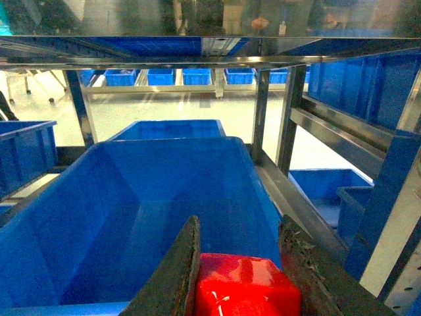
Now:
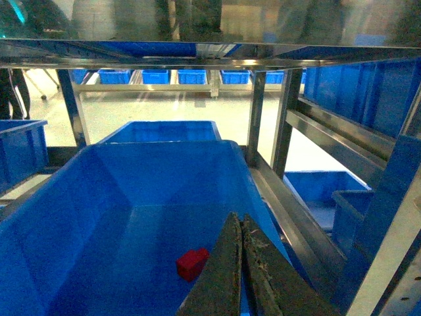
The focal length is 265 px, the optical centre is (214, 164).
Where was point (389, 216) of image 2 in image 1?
[389, 205]
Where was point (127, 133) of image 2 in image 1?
[134, 132]
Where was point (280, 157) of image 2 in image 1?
[285, 154]
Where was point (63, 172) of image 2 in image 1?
[73, 168]
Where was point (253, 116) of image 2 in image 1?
[258, 115]
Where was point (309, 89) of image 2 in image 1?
[313, 87]
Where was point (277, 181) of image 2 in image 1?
[282, 178]
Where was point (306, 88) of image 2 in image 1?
[310, 86]
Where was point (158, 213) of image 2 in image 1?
[165, 209]
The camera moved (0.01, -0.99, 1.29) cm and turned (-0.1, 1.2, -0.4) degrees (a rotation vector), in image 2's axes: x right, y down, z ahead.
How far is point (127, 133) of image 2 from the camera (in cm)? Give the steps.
In image 1: (134, 132)
Lens distortion: small
Corrected for the turn = (134, 132) rotated by (0.1, -1.2, 0.4) degrees = (128, 131)
Shift in y = 131 − 133 = -2 px, too small to triangulate
Estimated depth ≈ 92.4 cm
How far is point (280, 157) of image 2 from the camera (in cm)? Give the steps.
In image 1: (285, 154)
Lens distortion: small
Corrected for the turn = (285, 154) rotated by (0.1, -1.2, 0.4) degrees = (279, 154)
Shift in y = 154 − 157 = -3 px, too small to triangulate
Estimated depth ≈ 101.6 cm
